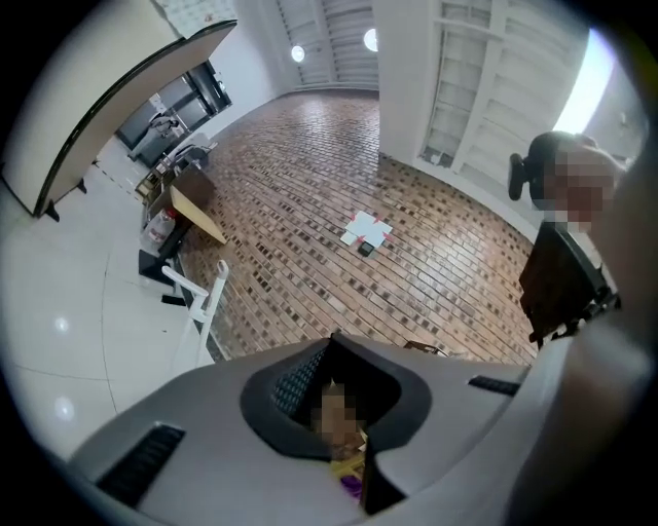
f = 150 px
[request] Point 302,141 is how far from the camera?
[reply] Roughly 185.9 centimeters from the viewpoint.
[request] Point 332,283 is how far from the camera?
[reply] Roughly 101.4 centimeters from the viewpoint.
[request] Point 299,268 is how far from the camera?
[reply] Roughly 109.6 centimeters from the viewpoint.
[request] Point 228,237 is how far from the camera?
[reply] Roughly 136.0 centimeters from the viewpoint.
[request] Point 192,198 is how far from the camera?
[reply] Roughly 144.7 centimeters from the viewpoint.
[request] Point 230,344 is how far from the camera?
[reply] Roughly 95.6 centimeters from the viewpoint.
